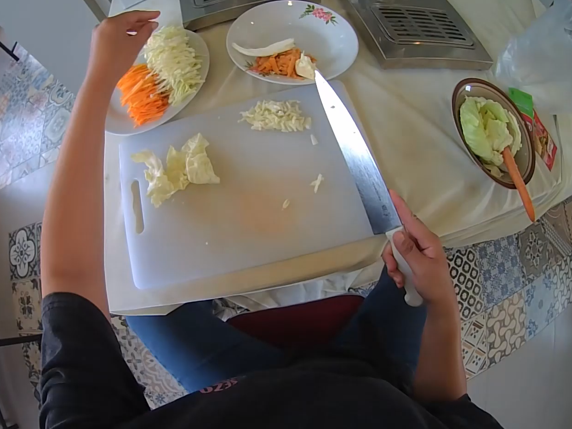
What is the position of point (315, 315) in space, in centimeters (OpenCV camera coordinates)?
(6.9, 22.2, 59.9)

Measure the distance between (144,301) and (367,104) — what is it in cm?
42.0

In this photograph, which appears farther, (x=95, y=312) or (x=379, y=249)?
(x=379, y=249)

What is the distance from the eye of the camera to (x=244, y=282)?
337 mm

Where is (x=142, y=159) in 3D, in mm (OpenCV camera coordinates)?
(-190, -75, 337)

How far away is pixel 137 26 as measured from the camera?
261mm

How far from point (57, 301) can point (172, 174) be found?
0.710ft

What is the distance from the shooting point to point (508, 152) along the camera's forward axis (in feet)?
1.087

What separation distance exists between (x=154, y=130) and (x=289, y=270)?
0.909ft

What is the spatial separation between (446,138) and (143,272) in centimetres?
48.2

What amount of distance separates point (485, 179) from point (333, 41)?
1.063 feet

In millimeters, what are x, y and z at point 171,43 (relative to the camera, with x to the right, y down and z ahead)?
(-164, -260, 344)

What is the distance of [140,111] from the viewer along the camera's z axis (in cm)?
36.1

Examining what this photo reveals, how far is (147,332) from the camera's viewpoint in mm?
435

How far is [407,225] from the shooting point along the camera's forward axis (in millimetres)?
305

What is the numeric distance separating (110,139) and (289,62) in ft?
0.978

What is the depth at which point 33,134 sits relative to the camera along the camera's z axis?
124.9cm

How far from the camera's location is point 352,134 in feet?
0.962

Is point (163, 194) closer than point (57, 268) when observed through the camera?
No

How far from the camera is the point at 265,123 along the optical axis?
36.2 centimetres
